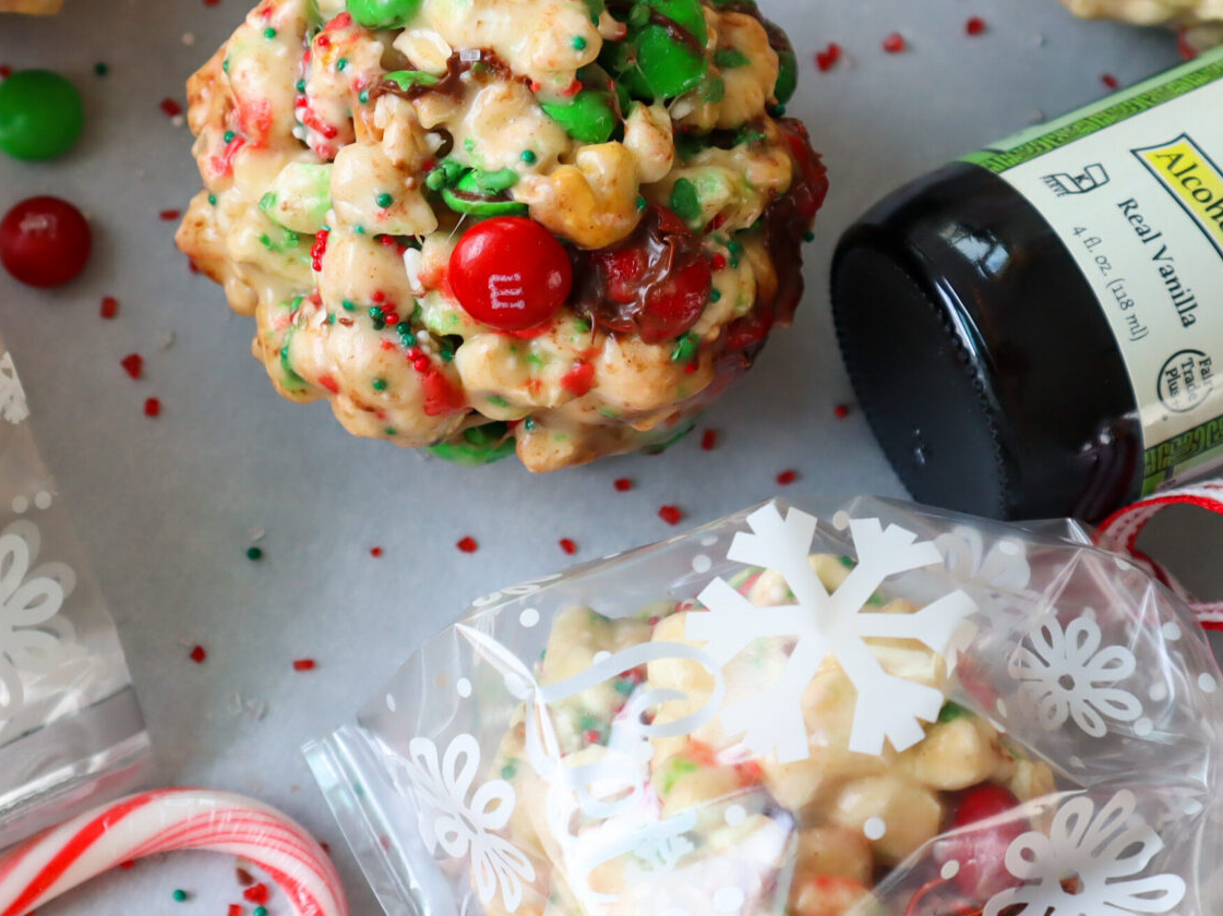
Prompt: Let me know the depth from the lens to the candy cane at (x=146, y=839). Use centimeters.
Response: 33.3

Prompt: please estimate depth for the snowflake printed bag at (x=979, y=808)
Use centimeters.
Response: 28.4

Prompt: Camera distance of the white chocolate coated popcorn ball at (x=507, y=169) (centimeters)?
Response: 28.6

